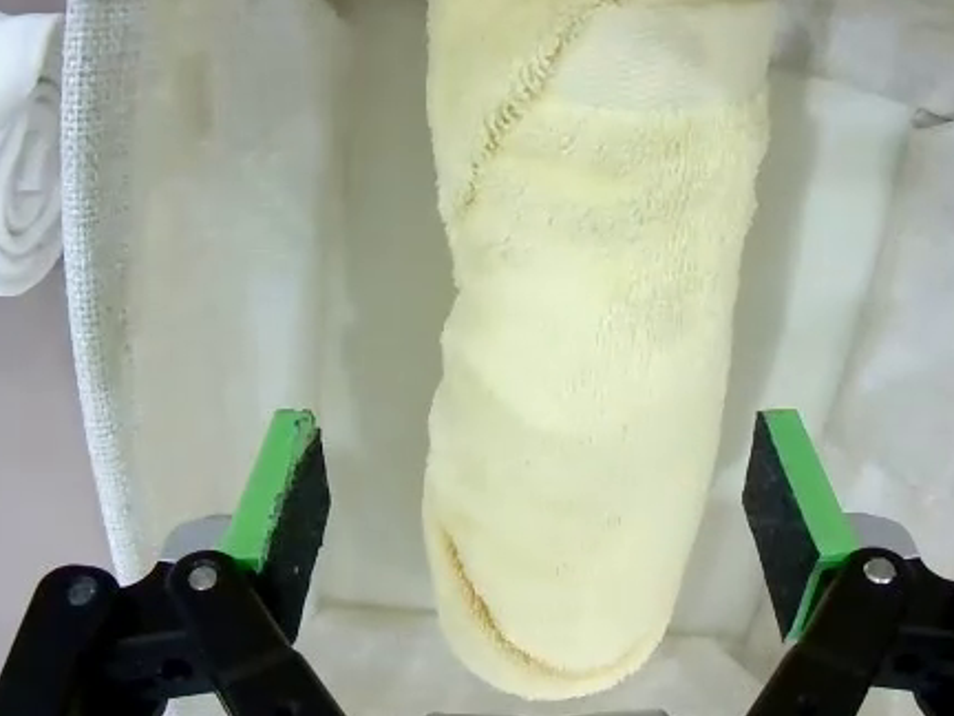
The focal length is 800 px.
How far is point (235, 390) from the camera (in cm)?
20.3
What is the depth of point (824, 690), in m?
0.078
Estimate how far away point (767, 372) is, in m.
0.260
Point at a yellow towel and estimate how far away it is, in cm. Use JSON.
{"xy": [584, 295], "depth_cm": 15.8}
